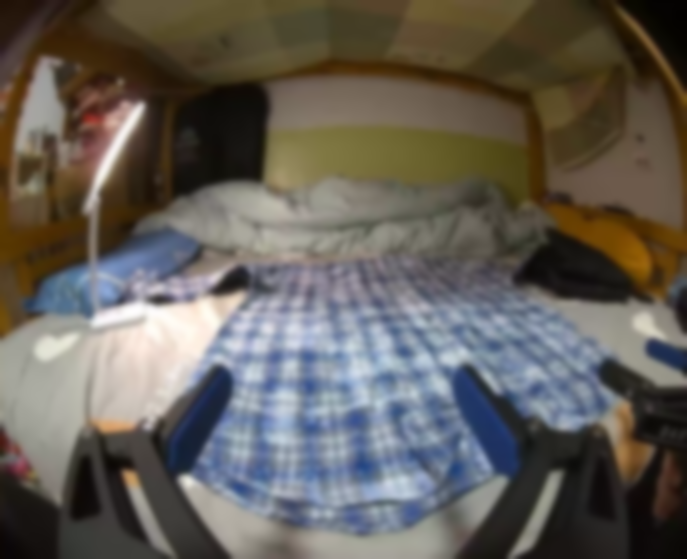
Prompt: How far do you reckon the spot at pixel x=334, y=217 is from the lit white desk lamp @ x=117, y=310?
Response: 69.3 centimetres

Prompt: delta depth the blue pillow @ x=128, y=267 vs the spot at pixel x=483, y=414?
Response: 43.3 centimetres

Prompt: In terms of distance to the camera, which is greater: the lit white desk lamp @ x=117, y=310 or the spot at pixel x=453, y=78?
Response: the spot at pixel x=453, y=78

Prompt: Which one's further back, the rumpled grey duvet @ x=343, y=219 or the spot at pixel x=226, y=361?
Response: the rumpled grey duvet @ x=343, y=219

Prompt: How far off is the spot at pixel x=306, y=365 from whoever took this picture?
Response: 30.5 centimetres

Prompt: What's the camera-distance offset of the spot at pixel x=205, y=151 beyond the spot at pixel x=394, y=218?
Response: 15.5 centimetres

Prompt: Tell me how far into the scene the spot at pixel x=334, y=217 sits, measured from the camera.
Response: 85.3 centimetres

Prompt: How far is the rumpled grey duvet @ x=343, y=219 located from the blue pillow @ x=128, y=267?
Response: 67.5 centimetres

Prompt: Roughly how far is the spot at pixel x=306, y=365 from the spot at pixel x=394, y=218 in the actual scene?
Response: 70.4 centimetres

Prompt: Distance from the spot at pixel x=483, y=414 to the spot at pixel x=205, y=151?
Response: 140.3 centimetres

